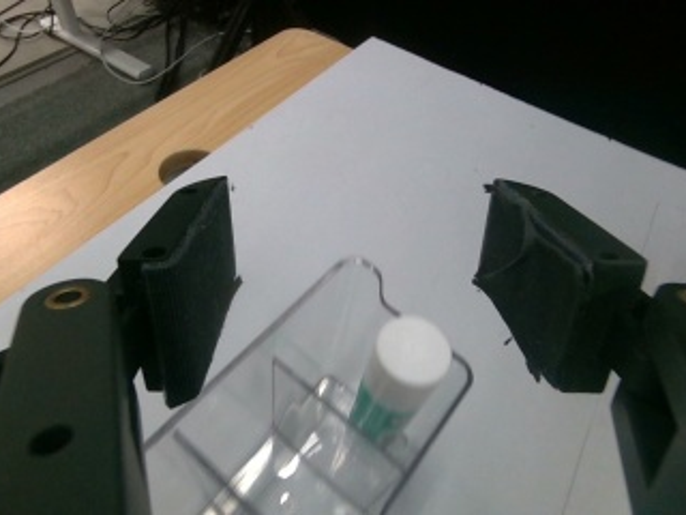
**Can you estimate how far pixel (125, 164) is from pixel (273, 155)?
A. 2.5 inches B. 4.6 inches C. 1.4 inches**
B

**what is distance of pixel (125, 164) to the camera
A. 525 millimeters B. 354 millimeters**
B

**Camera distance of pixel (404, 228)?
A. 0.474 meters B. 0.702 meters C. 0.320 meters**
C

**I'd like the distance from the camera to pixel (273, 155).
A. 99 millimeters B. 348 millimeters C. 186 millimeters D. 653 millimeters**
B

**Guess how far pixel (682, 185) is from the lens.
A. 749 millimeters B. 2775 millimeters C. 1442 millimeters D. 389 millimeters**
D

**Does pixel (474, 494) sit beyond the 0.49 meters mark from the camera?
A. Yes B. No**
B

